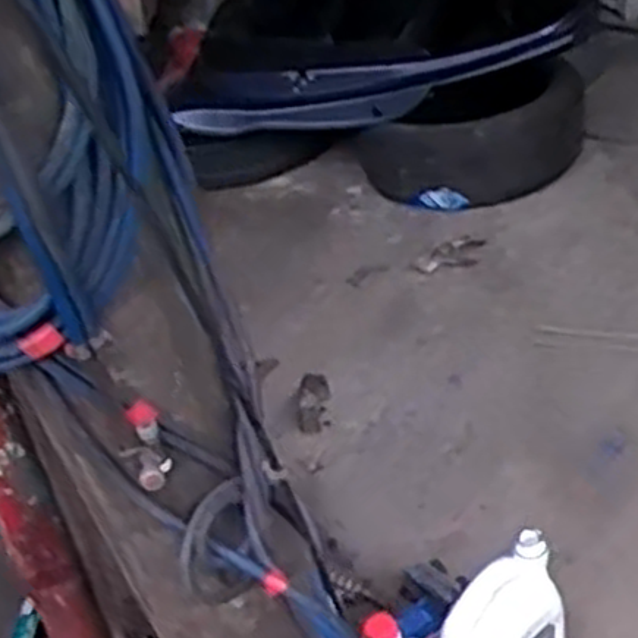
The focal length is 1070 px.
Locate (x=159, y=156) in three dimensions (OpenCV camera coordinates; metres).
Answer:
(-0.142, -0.144, 0.975)

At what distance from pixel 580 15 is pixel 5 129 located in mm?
1866

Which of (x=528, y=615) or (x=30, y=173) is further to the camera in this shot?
(x=528, y=615)

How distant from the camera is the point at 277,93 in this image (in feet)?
8.601

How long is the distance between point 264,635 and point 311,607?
16.4 cm

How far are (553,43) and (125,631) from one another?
1.661 meters

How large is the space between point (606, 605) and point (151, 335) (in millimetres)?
1019

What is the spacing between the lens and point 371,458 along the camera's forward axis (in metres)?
2.084

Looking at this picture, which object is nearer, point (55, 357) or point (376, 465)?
point (55, 357)

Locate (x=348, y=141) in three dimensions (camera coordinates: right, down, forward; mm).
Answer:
(80, -466, 2868)

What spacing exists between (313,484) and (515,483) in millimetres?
385

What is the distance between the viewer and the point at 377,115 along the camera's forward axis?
272.5 cm

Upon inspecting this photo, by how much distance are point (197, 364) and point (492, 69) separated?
1828 mm

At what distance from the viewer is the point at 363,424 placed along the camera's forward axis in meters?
2.142

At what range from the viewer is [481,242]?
2.589 metres

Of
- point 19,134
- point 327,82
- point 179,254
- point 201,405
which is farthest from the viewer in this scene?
point 327,82

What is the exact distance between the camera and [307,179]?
9.590 feet

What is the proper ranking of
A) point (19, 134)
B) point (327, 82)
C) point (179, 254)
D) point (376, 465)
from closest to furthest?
1. point (19, 134)
2. point (179, 254)
3. point (376, 465)
4. point (327, 82)

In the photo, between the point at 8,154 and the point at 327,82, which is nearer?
the point at 8,154

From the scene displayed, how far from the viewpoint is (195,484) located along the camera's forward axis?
1124 mm

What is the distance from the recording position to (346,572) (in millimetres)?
1832

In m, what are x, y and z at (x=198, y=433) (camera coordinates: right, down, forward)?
(-0.125, 0.120, 1.111)

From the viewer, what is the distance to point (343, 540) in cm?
184.4
